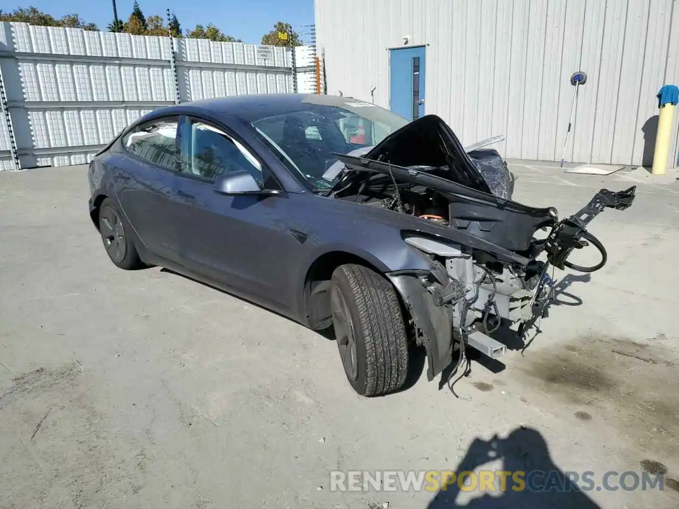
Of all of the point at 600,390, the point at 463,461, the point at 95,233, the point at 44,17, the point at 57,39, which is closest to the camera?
the point at 463,461

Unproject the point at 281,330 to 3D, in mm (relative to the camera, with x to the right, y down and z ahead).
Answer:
(-404, 531, 3633)

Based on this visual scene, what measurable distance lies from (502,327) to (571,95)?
8095mm

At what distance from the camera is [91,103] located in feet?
38.4

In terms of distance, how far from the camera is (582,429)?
2526 mm

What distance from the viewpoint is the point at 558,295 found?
411 centimetres

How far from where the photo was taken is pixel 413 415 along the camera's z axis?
8.73ft

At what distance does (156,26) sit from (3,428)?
155 ft

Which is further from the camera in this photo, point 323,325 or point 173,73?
point 173,73

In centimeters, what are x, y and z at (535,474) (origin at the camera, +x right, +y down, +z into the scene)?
(85, 95, 226)

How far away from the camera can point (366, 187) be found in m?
2.99

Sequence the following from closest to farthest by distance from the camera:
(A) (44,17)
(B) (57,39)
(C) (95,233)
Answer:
(C) (95,233) < (B) (57,39) < (A) (44,17)

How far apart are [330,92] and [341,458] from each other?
43.4 ft

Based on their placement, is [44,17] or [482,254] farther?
[44,17]

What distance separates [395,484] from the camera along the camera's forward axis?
2236 mm

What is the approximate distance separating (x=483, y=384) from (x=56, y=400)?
2.36 metres

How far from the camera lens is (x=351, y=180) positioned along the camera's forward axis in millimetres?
2949

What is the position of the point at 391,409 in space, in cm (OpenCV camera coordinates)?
(27, 81, 272)

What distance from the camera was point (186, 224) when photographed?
363cm

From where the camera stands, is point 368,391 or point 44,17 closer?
point 368,391

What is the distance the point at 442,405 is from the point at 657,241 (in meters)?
3.75

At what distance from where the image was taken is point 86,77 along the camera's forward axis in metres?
11.5

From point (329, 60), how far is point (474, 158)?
1155 centimetres
